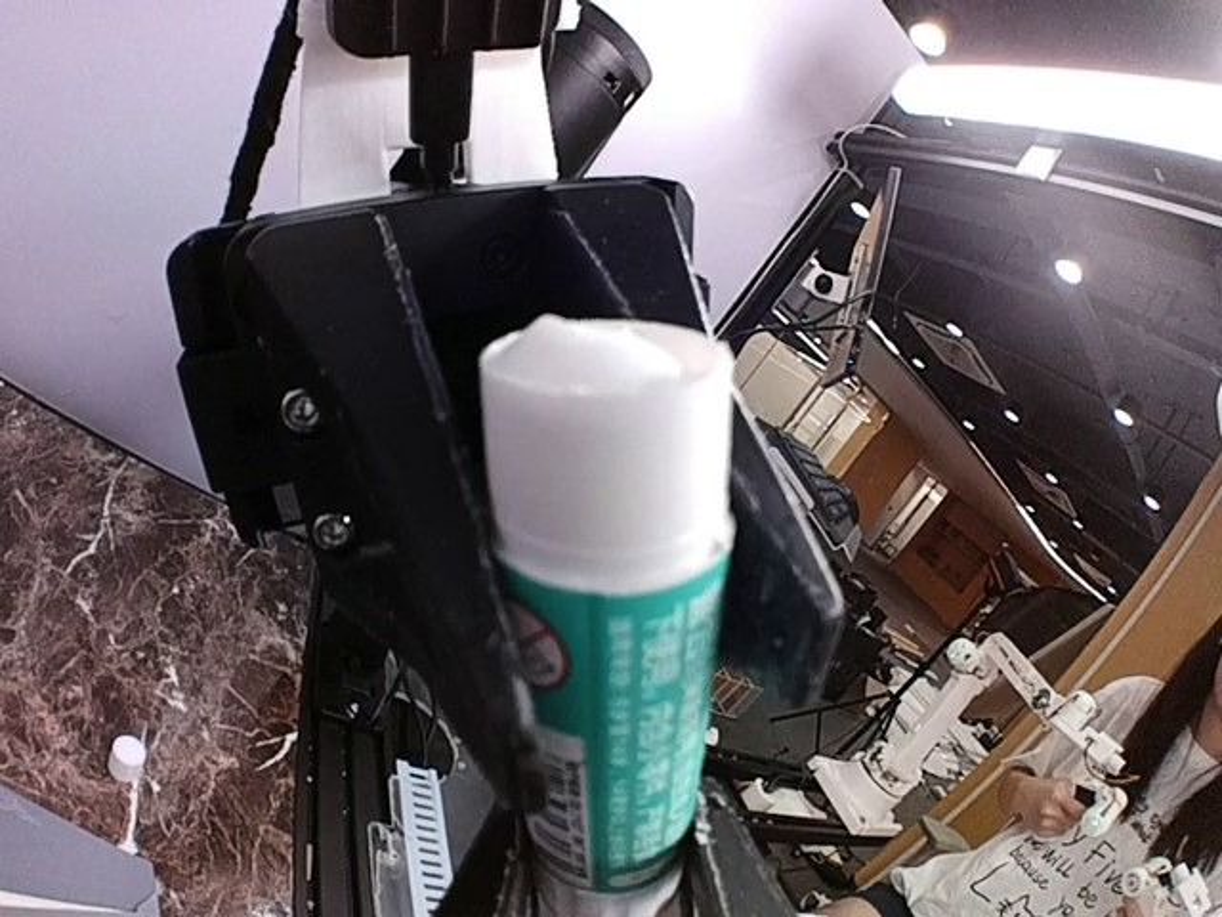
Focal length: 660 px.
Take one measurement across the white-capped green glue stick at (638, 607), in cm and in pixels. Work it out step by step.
True span: about 1.8 cm
Endpoints: (512, 607), (718, 607)
Apparent span = 718 - 512 = 206 px
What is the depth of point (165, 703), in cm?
38.4
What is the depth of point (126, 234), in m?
0.53
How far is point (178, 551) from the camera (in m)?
0.52
